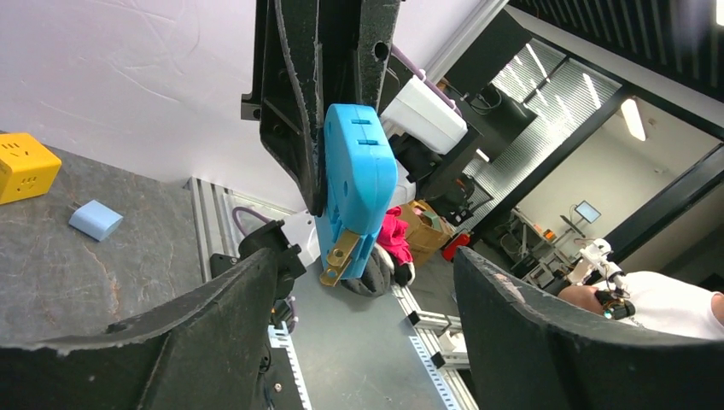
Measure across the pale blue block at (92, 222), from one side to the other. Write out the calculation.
Real size ≈ 4.3 cm
Edge pixels: (86, 234), (104, 205)
Apparent size = √((104 - 86)² + (234 - 205)²) = 34 px
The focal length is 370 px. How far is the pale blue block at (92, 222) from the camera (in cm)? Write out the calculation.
Depth = focal length × real size / apparent size = 370 × 4.3 / 34 = 46.8 cm
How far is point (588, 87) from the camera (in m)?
3.939
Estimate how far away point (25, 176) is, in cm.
42.8
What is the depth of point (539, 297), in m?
0.091
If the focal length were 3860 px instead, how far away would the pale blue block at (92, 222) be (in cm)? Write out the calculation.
Depth = focal length × real size / apparent size = 3860 × 4.3 / 34 = 488.2 cm
